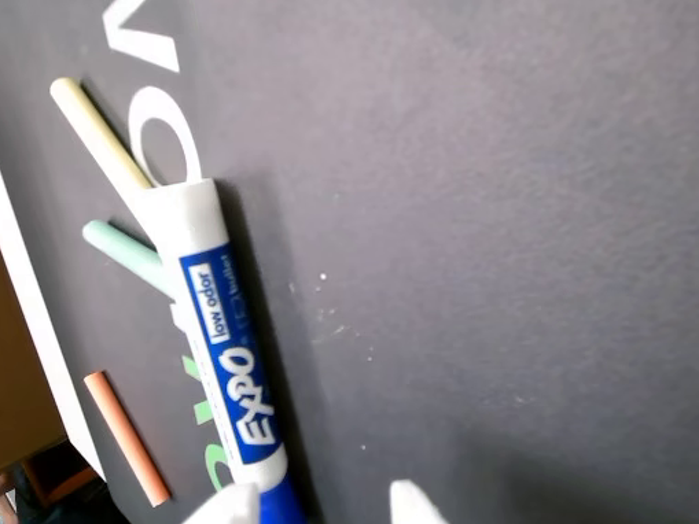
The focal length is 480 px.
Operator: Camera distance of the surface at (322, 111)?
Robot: 0.097m
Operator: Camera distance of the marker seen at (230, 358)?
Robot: 0.129m
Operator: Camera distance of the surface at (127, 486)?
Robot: 0.318m
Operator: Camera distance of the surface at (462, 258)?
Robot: 0.085m
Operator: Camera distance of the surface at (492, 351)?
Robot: 0.087m
